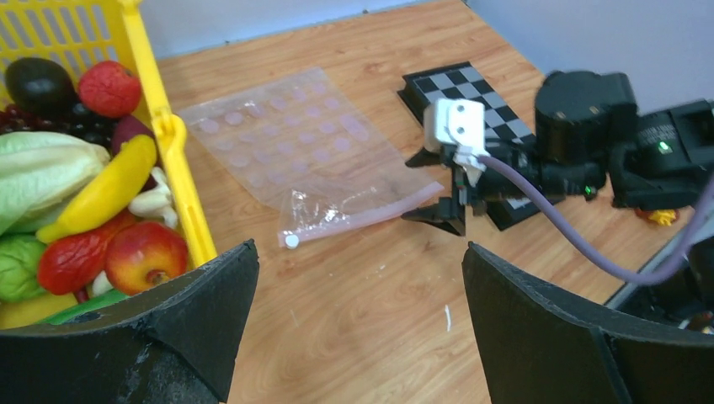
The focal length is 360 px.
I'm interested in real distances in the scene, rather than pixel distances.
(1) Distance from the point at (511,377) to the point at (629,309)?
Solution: 55.5 cm
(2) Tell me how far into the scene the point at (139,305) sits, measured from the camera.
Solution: 8.2 cm
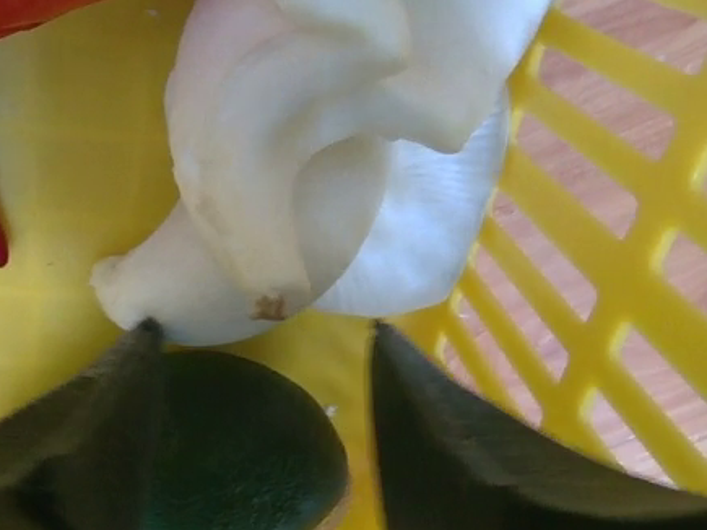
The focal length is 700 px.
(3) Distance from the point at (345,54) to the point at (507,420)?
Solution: 5.4 cm
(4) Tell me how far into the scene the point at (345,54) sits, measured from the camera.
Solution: 9.7 cm
